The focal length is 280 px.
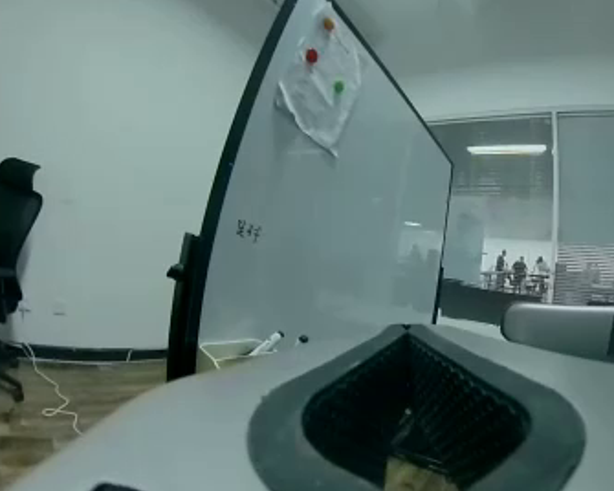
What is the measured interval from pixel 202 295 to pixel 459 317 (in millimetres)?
1899

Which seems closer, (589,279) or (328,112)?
(328,112)

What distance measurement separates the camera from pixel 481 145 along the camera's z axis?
1718 millimetres

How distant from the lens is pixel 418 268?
3.510ft

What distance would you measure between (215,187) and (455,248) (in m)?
1.88

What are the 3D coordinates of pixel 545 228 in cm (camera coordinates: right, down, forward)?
(157.2, -5.6, 139.9)

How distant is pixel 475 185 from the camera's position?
1.76 metres

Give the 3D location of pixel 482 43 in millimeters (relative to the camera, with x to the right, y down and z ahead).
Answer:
(1448, -1805, 1674)

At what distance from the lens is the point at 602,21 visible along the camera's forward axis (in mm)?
900

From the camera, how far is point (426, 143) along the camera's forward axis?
980mm

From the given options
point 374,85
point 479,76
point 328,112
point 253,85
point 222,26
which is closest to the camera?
point 253,85

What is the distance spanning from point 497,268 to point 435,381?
1999 millimetres

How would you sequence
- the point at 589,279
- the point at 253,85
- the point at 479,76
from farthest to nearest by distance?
the point at 479,76, the point at 589,279, the point at 253,85

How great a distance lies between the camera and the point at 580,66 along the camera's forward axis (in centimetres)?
110.9

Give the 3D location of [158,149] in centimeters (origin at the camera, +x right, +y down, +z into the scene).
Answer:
(-104.2, -60.3, 185.1)

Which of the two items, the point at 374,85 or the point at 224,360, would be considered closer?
the point at 224,360

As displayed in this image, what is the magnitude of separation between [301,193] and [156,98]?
182.1 centimetres

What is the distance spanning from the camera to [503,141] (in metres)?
1.60

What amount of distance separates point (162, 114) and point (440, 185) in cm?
187.6

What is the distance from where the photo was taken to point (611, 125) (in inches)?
39.63

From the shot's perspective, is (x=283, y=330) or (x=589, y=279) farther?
(x=589, y=279)

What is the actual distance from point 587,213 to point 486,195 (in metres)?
0.75

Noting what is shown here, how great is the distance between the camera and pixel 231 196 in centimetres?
44.8
